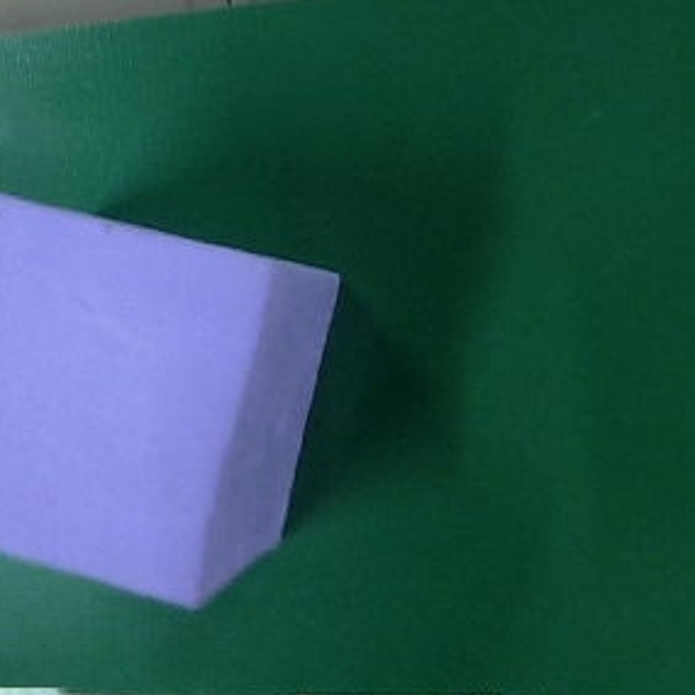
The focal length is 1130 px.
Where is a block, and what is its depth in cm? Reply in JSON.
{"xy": [118, 374], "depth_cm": 18.7}
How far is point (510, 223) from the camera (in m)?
0.23
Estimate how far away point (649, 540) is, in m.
0.23
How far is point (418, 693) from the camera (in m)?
0.24
